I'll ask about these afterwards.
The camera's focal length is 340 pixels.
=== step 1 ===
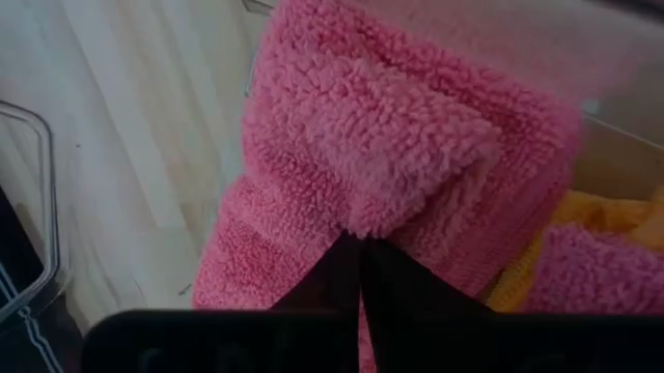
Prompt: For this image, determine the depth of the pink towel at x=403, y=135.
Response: Looks like 8.8 cm.

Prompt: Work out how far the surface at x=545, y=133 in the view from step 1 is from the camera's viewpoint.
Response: Around 8.8 cm.

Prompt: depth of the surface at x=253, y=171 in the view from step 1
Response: It's about 11.5 cm away.

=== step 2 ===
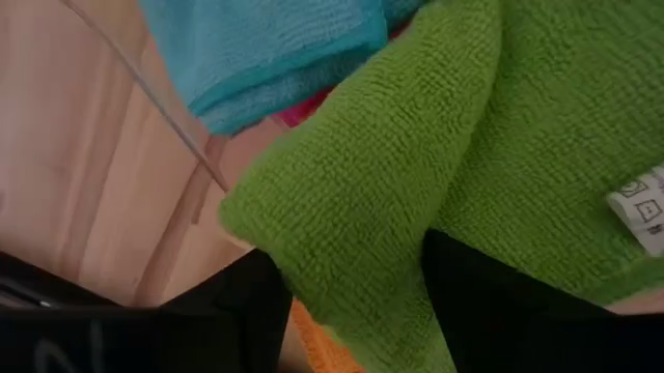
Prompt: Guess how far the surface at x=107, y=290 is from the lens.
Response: It's 26.8 cm away.

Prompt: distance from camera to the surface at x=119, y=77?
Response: Around 21.4 cm.

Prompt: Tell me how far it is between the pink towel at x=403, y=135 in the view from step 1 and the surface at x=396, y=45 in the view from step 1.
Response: Approximately 2.8 cm.

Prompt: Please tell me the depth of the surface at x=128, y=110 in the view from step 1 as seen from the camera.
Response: 16.2 cm or so.

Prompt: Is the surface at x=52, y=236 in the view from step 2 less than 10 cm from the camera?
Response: no

